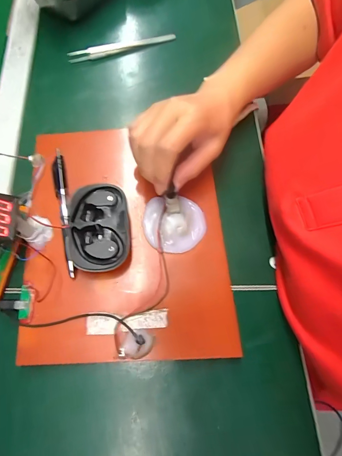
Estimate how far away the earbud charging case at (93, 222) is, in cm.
29.1
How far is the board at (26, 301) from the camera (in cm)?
28.2
